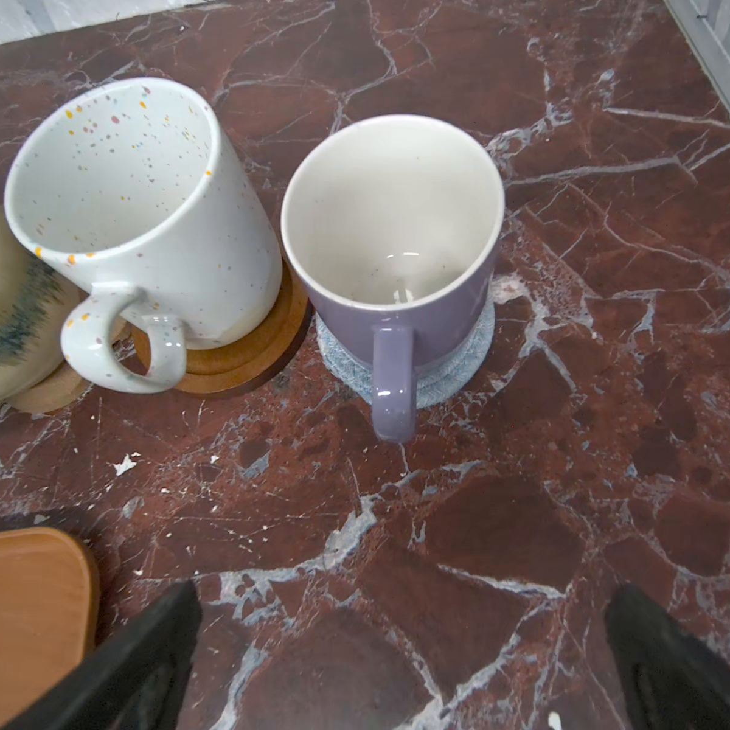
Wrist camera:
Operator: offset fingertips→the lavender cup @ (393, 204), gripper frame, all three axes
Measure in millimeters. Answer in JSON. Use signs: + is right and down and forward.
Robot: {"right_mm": 1, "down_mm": -62, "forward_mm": 164}
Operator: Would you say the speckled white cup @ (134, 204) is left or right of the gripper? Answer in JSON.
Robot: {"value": "left"}
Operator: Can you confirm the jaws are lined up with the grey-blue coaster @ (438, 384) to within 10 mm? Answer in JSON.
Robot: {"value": false}
